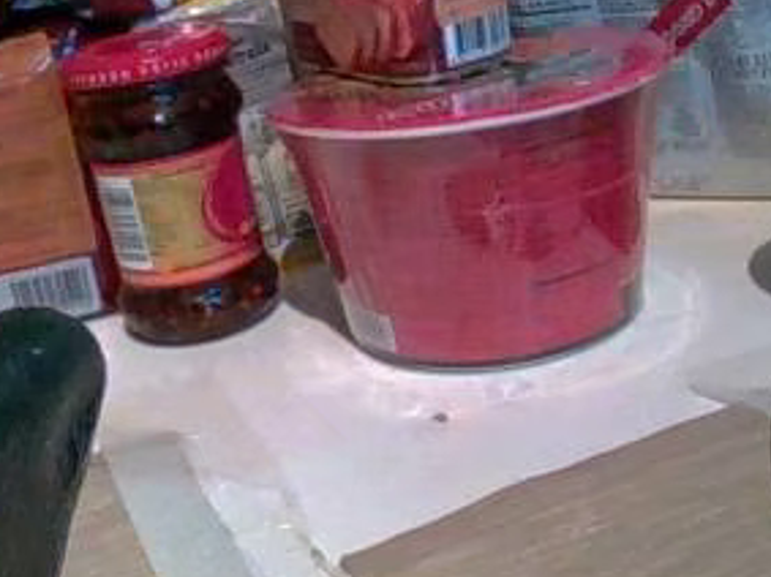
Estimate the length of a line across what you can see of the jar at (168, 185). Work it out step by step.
Physical size ≈ 5.2 cm
Edges: (101, 203), (243, 167)
Size in pixels = √((243 − 101)² + (203 − 167)²) = 146 px
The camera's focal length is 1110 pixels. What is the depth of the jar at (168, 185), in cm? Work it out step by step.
Depth = focal length × physical size ÷ size in pixels = 1110 × 5.2 ÷ 146 = 39.5 cm
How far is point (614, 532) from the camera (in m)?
0.257
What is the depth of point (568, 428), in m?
0.307
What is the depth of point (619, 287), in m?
0.349
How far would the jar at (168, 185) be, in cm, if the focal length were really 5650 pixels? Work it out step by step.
Depth = focal length × physical size ÷ size in pixels = 5650 × 5.2 ÷ 146 = 201.2 cm
